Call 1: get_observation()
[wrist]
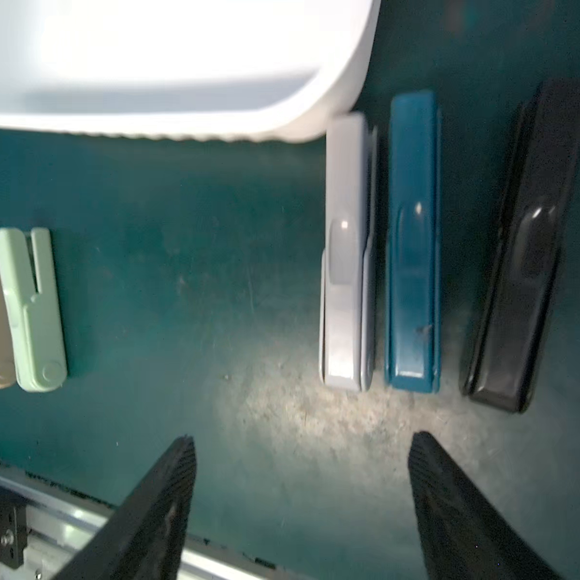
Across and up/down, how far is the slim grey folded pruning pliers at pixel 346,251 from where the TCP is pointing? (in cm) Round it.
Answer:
right by 3 cm and up by 2 cm
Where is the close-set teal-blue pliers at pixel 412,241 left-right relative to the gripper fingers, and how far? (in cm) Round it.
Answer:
right by 6 cm
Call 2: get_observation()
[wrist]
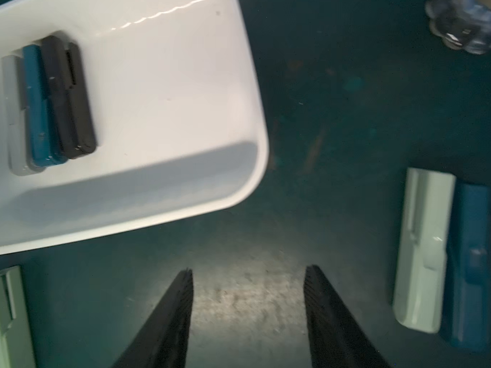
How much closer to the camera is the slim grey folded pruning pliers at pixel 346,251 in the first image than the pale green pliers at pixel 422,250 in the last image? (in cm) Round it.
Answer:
4 cm
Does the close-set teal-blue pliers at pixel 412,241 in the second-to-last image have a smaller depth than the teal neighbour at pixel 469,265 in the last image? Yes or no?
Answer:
yes
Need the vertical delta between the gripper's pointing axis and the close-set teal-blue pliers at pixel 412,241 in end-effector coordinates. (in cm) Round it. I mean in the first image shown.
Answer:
up by 3 cm
